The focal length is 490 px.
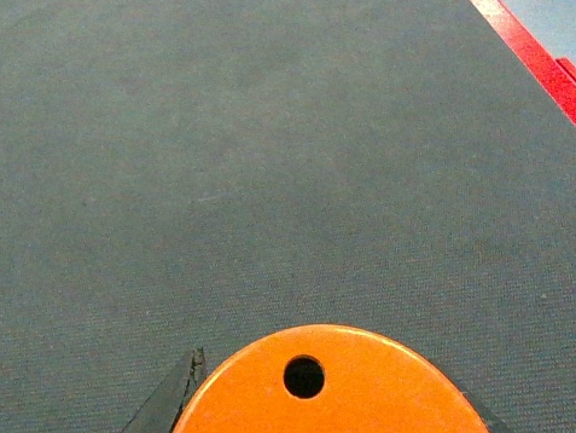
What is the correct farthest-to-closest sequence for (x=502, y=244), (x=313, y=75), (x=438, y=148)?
(x=313, y=75) → (x=438, y=148) → (x=502, y=244)

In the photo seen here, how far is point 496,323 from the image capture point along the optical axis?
0.246m

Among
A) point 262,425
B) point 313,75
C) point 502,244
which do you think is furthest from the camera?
point 313,75

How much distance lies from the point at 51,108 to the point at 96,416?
0.957 feet

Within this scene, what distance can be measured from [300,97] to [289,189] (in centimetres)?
10.1

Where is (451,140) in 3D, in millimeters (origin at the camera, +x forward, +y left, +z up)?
(336, -111, 51)

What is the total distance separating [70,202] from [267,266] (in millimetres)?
157

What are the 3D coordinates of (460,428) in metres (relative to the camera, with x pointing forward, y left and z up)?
(0.065, -0.023, -0.029)

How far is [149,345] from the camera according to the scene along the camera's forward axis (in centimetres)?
25.6

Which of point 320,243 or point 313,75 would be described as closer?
point 320,243

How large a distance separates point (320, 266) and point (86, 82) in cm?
30.1

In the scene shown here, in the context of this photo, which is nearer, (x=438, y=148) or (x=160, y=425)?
(x=160, y=425)

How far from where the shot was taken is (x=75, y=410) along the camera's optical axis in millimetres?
236

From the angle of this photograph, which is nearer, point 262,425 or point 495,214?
point 262,425

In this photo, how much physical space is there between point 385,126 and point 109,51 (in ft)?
0.950

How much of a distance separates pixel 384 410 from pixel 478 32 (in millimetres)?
429

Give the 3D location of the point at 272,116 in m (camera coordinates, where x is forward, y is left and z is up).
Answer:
(0.373, 0.012, 0.076)

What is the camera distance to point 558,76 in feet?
1.212

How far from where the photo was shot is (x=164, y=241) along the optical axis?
302 millimetres

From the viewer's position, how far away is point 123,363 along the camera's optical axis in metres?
0.251

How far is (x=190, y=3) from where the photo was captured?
51.7cm

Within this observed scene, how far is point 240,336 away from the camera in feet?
0.834

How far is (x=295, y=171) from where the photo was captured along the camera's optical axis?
33.1cm
